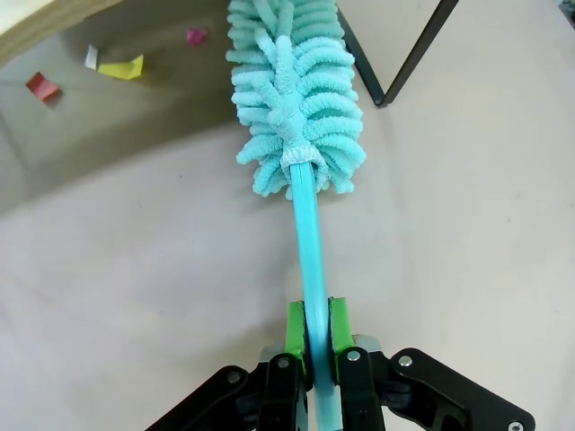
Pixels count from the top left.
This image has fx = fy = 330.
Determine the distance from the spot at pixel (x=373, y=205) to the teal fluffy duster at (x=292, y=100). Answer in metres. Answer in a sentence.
The distance of the spot at pixel (x=373, y=205) from the teal fluffy duster at (x=292, y=100) is about 0.113 metres.
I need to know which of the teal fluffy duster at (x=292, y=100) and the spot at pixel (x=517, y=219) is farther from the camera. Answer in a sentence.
Checking the teal fluffy duster at (x=292, y=100) against the spot at pixel (x=517, y=219), the farther from the camera turns out to be the spot at pixel (x=517, y=219).
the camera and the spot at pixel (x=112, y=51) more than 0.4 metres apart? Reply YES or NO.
NO
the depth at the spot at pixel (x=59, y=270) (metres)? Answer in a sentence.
The camera sees the spot at pixel (x=59, y=270) at a depth of 0.198 metres.
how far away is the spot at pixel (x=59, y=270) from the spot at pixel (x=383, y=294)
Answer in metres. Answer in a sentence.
The direct distance between the spot at pixel (x=383, y=294) and the spot at pixel (x=59, y=270) works out to 0.236 metres.
